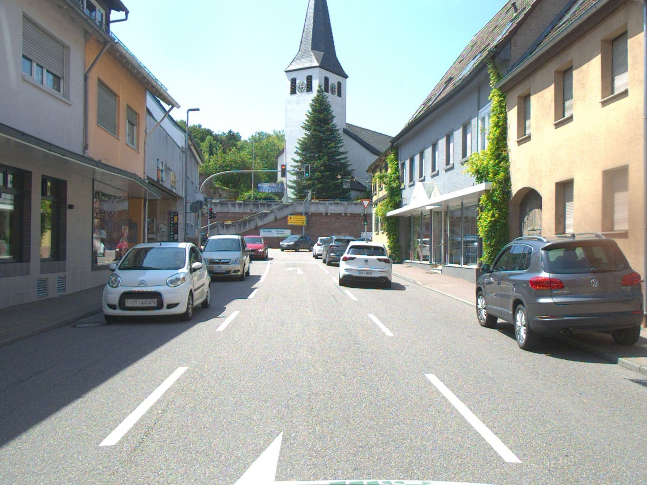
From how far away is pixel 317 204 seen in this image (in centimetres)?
7413

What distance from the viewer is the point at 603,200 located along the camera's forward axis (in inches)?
535

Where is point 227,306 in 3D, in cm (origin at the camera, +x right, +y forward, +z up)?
(-222, 1525, -141)

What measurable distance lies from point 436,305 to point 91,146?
1027 cm

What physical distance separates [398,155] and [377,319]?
1004 inches

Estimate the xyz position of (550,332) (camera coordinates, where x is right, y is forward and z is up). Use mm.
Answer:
(3467, 9868, -1317)

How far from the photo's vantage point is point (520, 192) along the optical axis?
18992mm

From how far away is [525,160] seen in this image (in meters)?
18.2

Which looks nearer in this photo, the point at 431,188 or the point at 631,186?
the point at 631,186

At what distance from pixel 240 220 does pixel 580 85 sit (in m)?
64.1

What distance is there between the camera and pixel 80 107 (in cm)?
1738

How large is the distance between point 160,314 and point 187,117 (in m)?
26.7

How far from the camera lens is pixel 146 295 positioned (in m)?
12.3

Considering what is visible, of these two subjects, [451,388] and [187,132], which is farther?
[187,132]

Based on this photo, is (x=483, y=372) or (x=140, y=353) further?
(x=140, y=353)

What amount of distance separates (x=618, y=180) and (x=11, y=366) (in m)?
11.6

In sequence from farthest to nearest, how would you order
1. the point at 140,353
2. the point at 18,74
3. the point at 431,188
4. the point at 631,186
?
the point at 431,188 > the point at 18,74 > the point at 631,186 > the point at 140,353

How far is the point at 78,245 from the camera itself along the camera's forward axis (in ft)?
56.4

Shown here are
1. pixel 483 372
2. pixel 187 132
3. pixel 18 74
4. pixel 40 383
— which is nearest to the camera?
pixel 40 383

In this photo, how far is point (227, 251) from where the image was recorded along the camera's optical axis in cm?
2417

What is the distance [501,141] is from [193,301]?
37.5 feet

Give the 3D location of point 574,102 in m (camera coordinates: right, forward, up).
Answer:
(5.86, 15.04, 3.11)

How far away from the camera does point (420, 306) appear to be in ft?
51.1
